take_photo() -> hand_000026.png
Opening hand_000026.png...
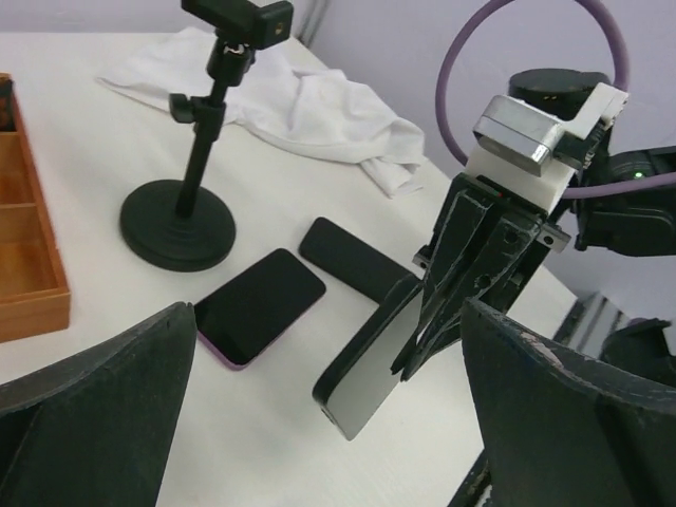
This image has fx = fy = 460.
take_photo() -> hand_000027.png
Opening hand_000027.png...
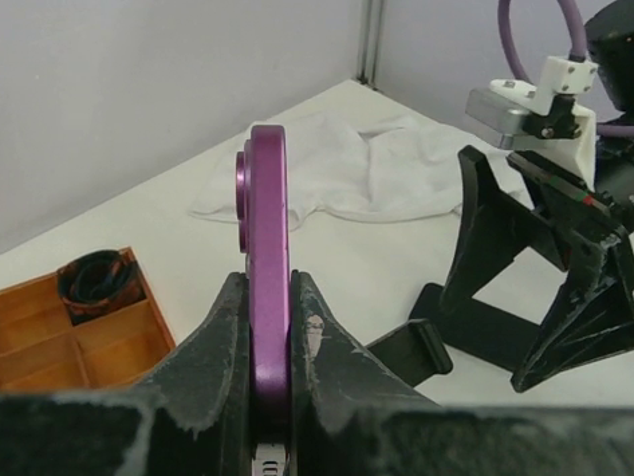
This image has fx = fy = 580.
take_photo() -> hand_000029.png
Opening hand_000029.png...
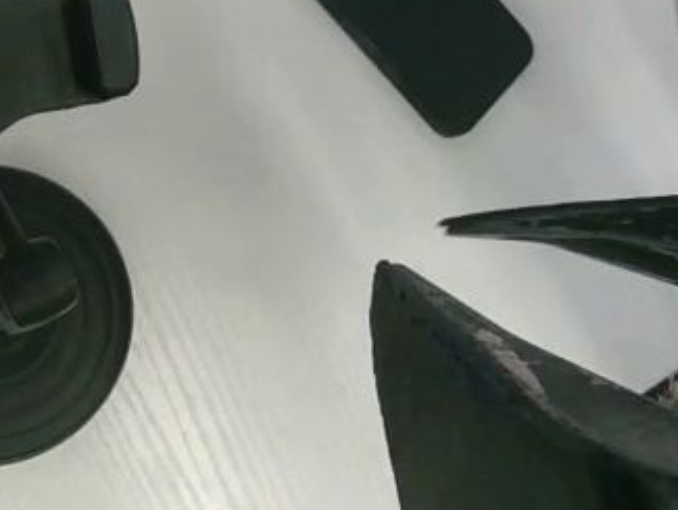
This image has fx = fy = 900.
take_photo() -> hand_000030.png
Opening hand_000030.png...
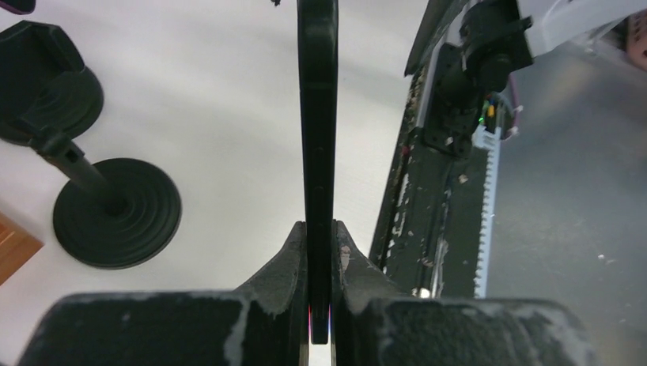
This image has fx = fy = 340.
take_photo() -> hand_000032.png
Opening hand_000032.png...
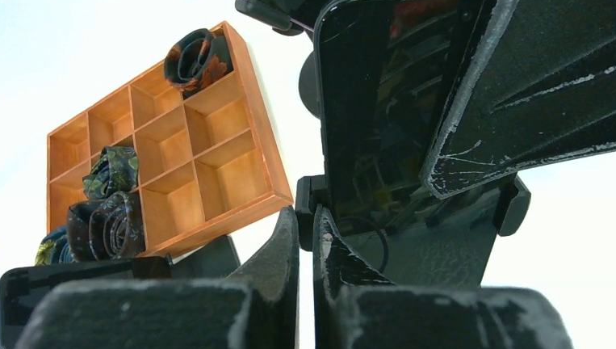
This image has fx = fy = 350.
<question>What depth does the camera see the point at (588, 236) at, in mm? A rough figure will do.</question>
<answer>286 millimetres</answer>
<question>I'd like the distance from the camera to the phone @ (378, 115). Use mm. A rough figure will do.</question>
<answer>121 millimetres</answer>
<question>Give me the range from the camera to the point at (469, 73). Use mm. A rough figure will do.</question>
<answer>96 millimetres</answer>
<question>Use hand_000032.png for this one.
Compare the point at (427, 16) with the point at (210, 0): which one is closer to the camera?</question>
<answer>the point at (427, 16)</answer>
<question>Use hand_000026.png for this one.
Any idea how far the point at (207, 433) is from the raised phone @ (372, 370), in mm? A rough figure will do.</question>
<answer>167 millimetres</answer>
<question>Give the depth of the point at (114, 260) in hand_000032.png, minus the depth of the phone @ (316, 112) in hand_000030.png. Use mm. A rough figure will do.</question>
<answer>279 millimetres</answer>
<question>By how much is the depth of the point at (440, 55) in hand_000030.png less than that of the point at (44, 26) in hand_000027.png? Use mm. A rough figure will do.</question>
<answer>93 millimetres</answer>
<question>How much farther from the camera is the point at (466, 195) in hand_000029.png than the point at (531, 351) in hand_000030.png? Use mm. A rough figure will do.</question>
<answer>400 millimetres</answer>
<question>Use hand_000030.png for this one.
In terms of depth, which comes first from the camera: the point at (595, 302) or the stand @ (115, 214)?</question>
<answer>the stand @ (115, 214)</answer>
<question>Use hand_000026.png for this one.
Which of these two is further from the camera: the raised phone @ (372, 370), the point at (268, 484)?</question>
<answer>the point at (268, 484)</answer>
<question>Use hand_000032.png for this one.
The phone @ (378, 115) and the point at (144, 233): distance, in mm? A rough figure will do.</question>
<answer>375 millimetres</answer>
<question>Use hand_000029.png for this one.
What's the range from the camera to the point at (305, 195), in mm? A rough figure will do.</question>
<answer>395 millimetres</answer>
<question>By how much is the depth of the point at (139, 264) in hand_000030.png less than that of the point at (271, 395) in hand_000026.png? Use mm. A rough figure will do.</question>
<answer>61 millimetres</answer>
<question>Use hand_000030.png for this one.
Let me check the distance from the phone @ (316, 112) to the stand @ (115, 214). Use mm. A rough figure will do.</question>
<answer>320 millimetres</answer>
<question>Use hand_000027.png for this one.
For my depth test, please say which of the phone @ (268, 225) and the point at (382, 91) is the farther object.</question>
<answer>the point at (382, 91)</answer>
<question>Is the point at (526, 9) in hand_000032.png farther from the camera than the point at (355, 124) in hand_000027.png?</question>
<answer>no</answer>
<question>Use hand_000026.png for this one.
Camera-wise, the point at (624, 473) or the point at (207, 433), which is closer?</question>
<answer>the point at (624, 473)</answer>
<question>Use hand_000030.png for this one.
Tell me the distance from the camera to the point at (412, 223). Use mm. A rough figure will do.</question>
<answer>413 millimetres</answer>
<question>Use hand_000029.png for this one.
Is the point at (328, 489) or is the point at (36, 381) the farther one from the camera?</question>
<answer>the point at (328, 489)</answer>
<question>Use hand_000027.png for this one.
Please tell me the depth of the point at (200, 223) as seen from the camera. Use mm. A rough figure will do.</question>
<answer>763 millimetres</answer>
